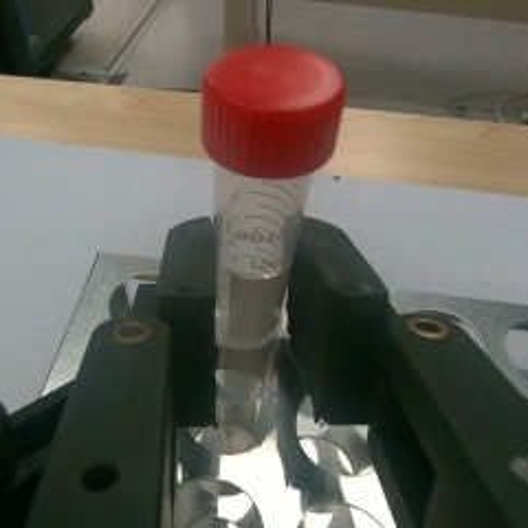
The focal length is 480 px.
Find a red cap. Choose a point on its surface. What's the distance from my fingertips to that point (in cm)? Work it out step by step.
Where the fingertips would meet: at (255, 291), depth ~ 11.2 cm
Red cap: at (273, 84), depth ~ 5.9 cm
Ahead = object depth - fingertip depth = 5.9 - 11.2 = -5.3 cm
Right of the fingertips ~ -0.2 cm
Down from the fingertips ~ -2.9 cm
Total distance = sqrt(ahead**2 + right**2 + down**2) = sqrt((-5.3)**2 + (-0.2)**2 + (-2.9)**2) = 6.0 cm
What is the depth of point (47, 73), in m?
1.591
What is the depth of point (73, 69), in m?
1.661
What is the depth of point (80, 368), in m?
0.064
